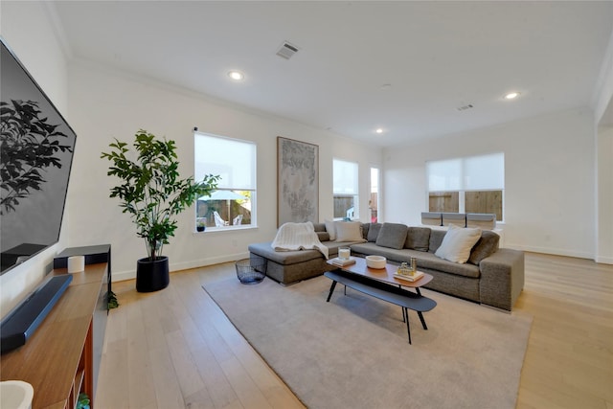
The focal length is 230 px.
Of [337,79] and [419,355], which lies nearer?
[419,355]

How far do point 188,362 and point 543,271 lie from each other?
4917mm

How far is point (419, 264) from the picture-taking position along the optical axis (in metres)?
2.94

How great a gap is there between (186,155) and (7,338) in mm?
3058

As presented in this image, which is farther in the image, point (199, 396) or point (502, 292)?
point (502, 292)

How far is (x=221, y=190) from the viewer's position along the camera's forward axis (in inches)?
160

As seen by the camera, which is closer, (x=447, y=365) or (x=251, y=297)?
(x=447, y=365)

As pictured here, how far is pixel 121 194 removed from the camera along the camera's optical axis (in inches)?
103

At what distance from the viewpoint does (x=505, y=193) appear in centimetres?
504

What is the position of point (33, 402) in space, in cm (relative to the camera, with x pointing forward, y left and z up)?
(71, 85, -62)

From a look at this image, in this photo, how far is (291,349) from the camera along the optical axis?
5.75 feet

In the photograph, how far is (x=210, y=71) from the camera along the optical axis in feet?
10.1

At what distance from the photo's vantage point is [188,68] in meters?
3.01

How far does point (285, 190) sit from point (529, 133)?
5.21m

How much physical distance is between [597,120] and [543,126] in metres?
0.82

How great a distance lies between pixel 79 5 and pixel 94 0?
0.20m

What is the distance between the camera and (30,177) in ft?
4.00

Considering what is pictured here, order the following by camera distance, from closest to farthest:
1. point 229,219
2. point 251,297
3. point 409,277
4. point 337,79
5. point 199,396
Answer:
point 199,396, point 409,277, point 251,297, point 337,79, point 229,219

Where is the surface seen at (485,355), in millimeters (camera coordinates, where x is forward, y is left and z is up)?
(1668, -1310, -1110)

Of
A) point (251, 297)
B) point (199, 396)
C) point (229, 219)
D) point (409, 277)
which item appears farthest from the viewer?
point (229, 219)

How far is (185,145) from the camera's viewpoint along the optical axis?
3.61 meters

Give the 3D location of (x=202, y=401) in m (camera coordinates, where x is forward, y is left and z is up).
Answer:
(1.33, 0.61, -1.15)

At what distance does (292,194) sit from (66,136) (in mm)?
3543
